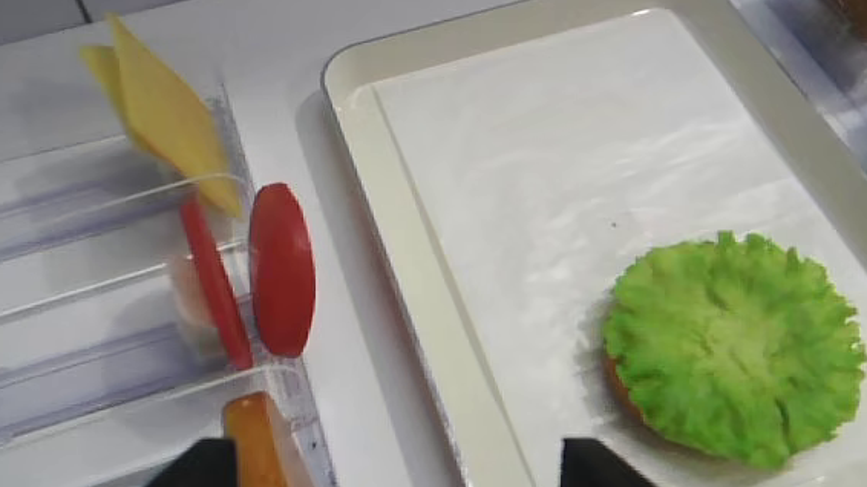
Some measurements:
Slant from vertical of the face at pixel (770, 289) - 84 degrees
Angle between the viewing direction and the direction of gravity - 34 degrees
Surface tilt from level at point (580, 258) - 1 degree
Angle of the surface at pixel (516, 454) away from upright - 90 degrees
